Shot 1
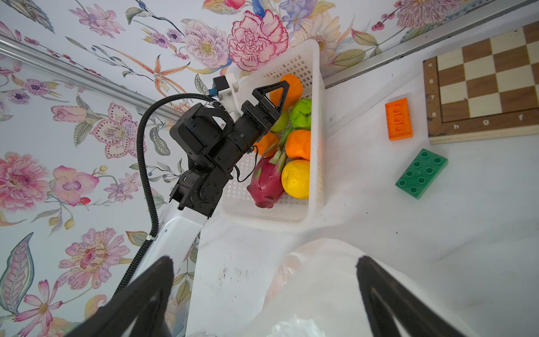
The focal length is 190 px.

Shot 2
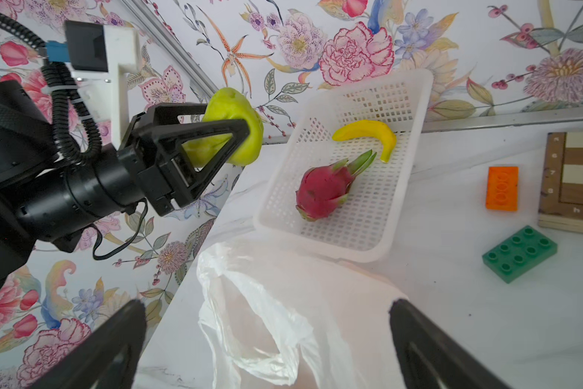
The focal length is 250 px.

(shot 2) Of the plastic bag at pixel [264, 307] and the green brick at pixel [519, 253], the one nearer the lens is the plastic bag.
